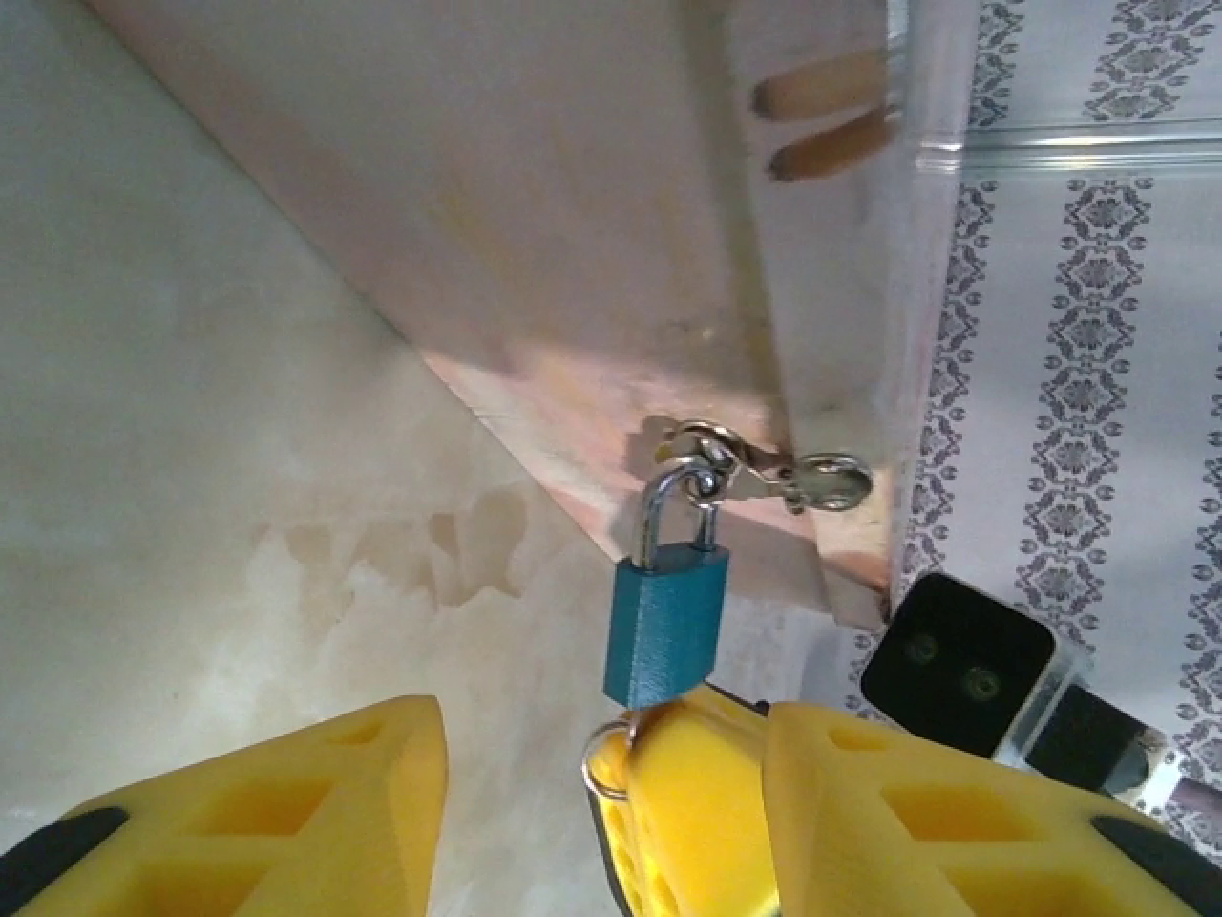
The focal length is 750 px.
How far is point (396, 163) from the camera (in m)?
0.09
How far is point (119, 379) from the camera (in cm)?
9.2
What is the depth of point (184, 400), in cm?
10.0
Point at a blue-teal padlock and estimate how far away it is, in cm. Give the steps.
Location: (669, 600)
Edges: (656, 703), (685, 456)
Size in the image = √((685 − 656)² + (703 − 456)²) = 249 px
Real size ≈ 4.3 cm
Distance from the camera = focal length × real size / size in the image = 750 × 4.3 / 249 = 13.0 cm
